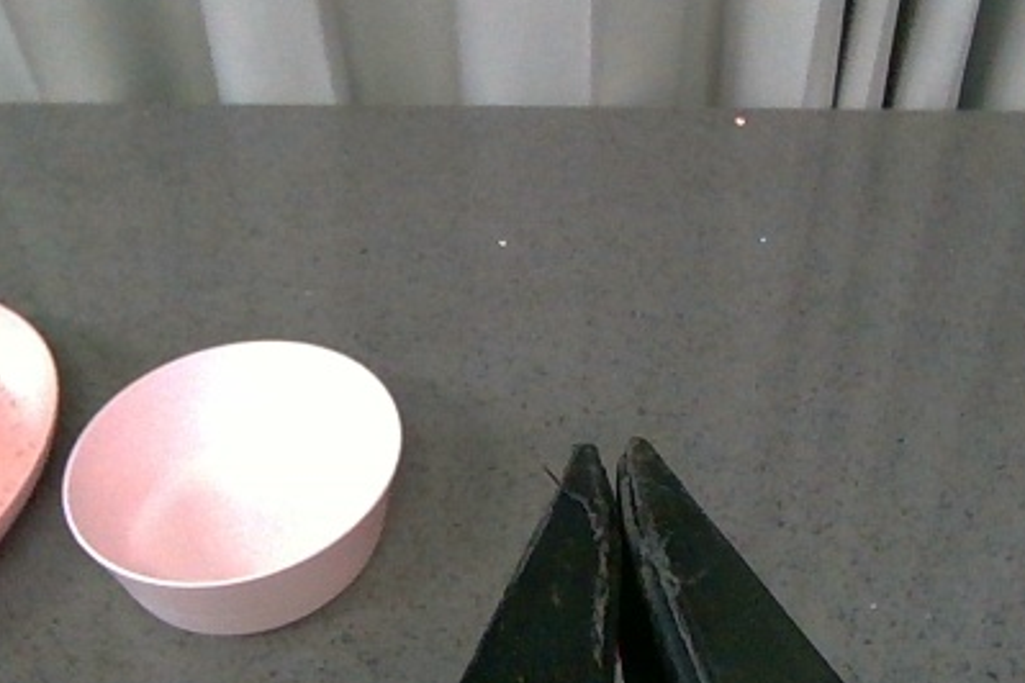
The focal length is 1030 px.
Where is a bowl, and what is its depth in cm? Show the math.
Pixel: (229, 484)
Edges: (130, 591), (359, 362)
Apparent span = √((359 − 130)² + (591 − 362)²) = 324 px
True span ≈ 11.9 cm
Distance from the camera = focal length × true span ÷ apparent span = 1030 × 11.9 ÷ 324 = 37.8 cm
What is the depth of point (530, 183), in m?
0.636
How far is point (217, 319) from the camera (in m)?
0.513
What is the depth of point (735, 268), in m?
0.550
